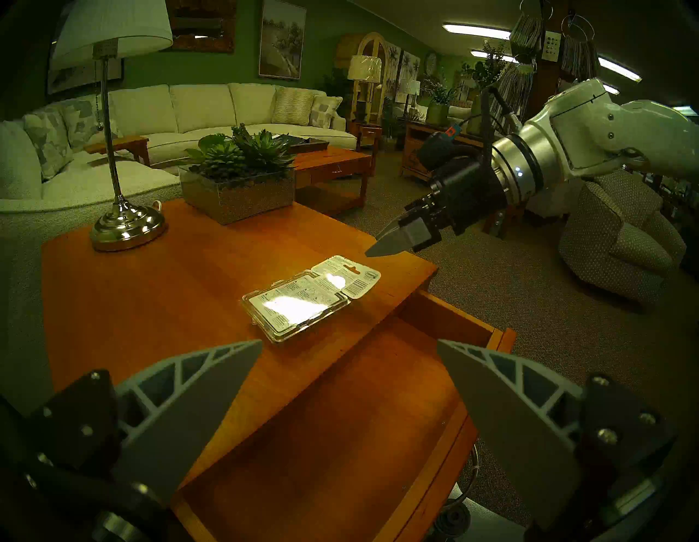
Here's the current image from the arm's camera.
[INFO] distance from camera to the lamp seen at (365, 68): 2.63 metres
[INFO] the package seen at (299, 302) maximum length: 0.17 metres
[INFO] the package seen at (299, 302) camera distance: 0.33 metres
